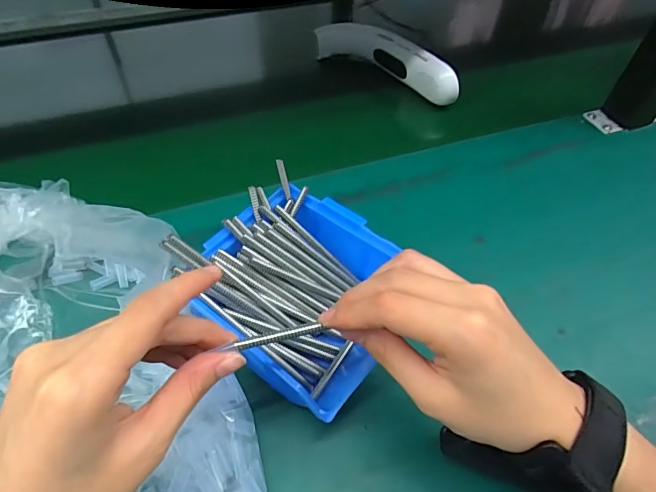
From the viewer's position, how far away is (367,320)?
7.96 inches

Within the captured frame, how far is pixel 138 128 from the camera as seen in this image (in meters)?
1.113

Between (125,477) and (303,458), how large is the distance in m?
0.135

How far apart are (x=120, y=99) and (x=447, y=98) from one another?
4.913 ft

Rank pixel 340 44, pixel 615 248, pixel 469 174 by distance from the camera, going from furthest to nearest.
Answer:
pixel 340 44 → pixel 469 174 → pixel 615 248

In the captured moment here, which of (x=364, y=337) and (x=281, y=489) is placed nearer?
(x=364, y=337)

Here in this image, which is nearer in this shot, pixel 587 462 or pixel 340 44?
pixel 587 462

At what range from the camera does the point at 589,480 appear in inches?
7.20

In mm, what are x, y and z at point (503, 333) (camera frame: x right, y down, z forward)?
(78, 39, 192)

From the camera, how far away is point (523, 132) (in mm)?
486

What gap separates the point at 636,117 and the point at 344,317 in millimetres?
473

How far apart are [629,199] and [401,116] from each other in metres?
0.286

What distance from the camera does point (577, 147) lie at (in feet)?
1.578

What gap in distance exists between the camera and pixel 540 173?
1.482ft

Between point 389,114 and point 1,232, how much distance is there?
0.468 meters

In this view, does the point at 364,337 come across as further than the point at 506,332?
Yes

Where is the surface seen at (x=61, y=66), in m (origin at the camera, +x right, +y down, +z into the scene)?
(-0.903, -0.608, 1.460)

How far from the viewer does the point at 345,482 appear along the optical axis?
0.885ft

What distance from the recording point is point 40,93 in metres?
1.485

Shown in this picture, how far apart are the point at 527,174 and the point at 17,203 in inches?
18.12

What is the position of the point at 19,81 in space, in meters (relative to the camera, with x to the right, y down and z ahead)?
(-1.033, -0.551, 1.441)

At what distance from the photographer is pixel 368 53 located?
1.867 ft

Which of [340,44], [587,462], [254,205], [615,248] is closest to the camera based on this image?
[587,462]
